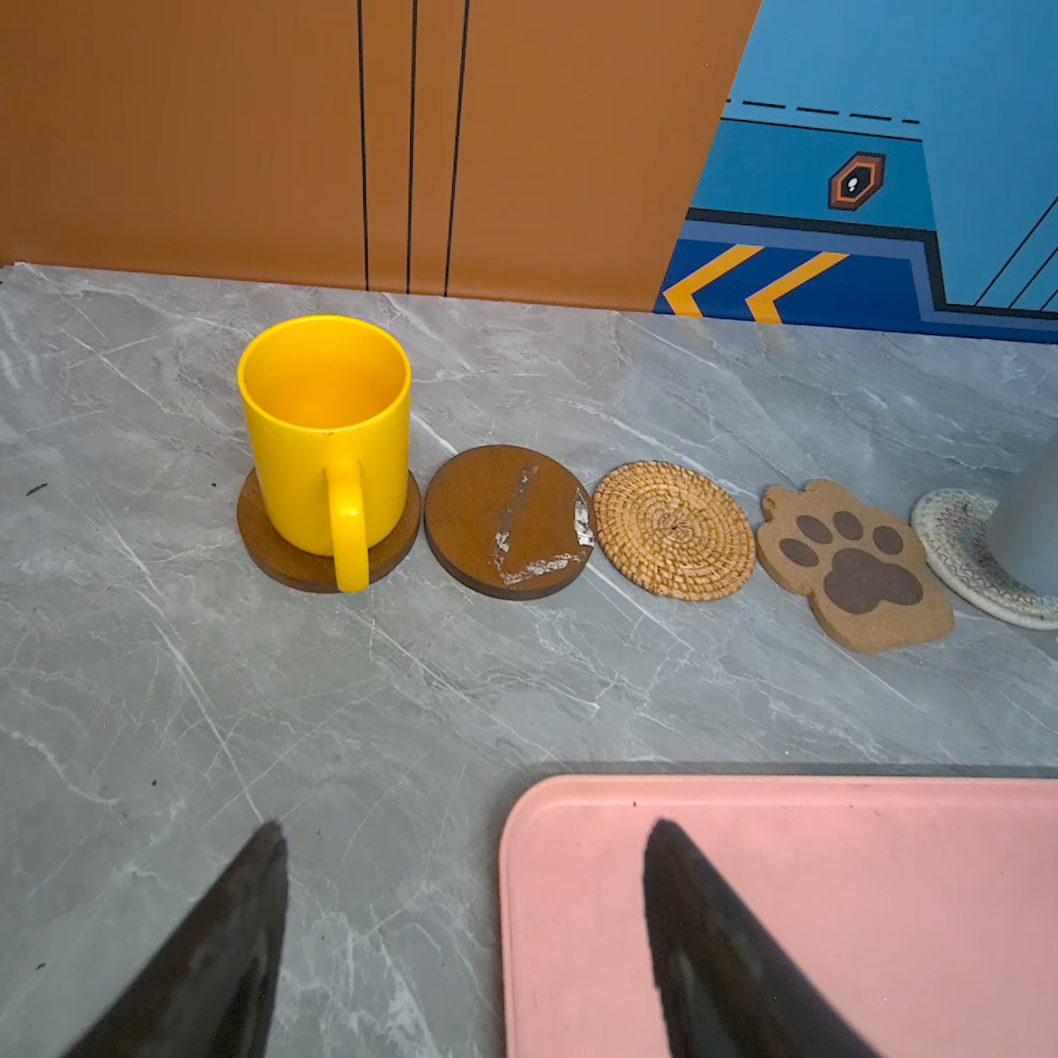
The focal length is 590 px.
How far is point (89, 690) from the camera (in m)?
0.292
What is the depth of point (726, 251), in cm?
54.1
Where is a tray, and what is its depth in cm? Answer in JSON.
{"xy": [997, 916], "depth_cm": 26.8}
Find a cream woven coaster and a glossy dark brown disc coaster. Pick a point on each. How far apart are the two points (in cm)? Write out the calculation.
Cream woven coaster: at (674, 531), depth: about 38.4 cm
Glossy dark brown disc coaster: at (510, 516), depth: about 36.9 cm
Gap across the image: about 10.8 cm
Depth gap = 38.4 - 36.9 = 1.5 cm
Distance = sqrt(gap across the image^2 + depth gap^2) = sqrt(10.8^2 + 1.5^2) = 10.9 cm
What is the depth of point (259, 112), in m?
0.448
